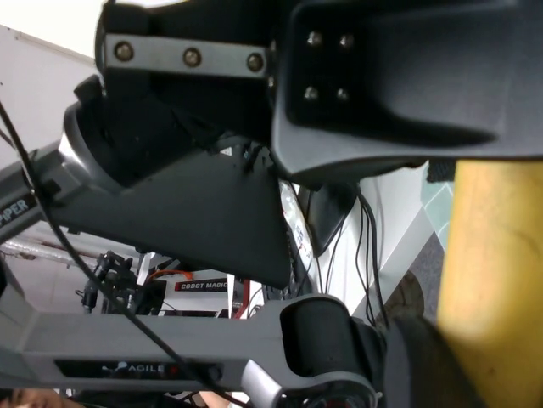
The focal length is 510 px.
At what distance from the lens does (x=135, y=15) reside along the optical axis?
152 millimetres

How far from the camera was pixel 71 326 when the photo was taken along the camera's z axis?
389 millimetres

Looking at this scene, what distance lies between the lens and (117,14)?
0.152 metres
